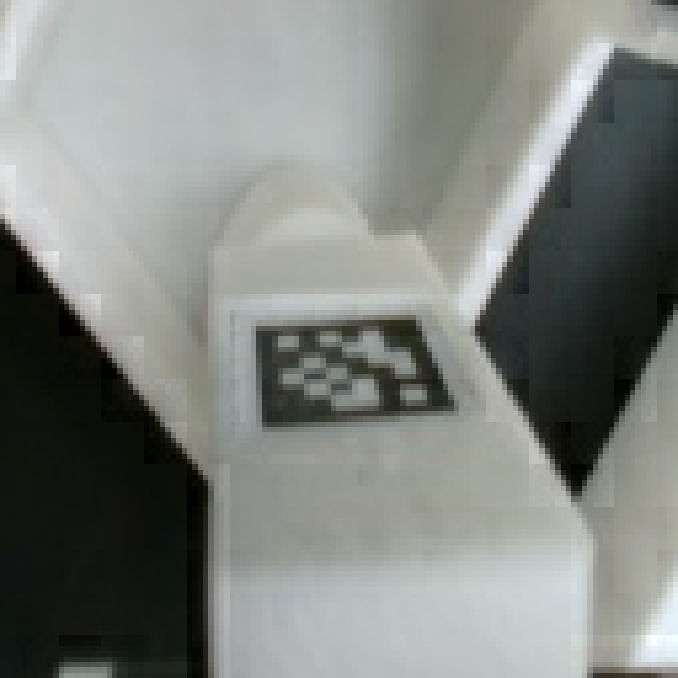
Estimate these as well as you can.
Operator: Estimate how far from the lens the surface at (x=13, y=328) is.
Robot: about 15.0 cm
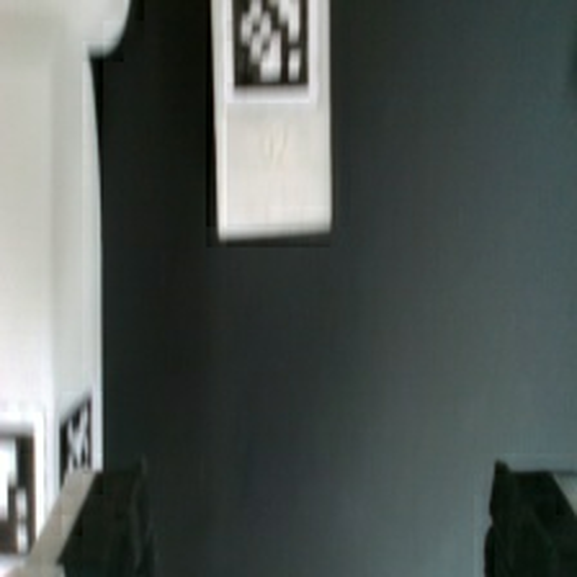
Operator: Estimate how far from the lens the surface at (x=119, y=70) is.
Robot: about 13.2 cm
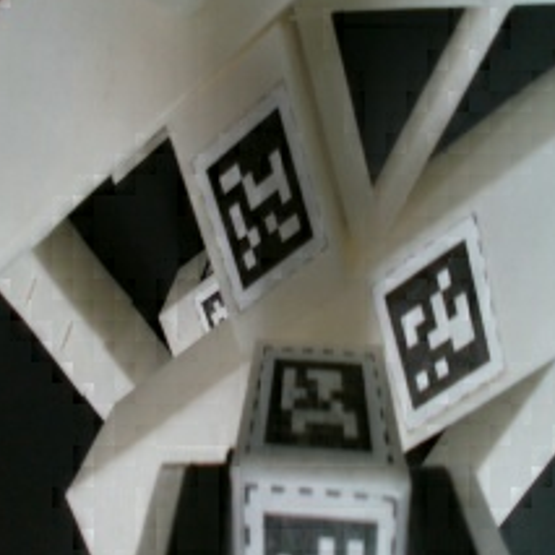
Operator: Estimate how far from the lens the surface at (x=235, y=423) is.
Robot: about 11.0 cm
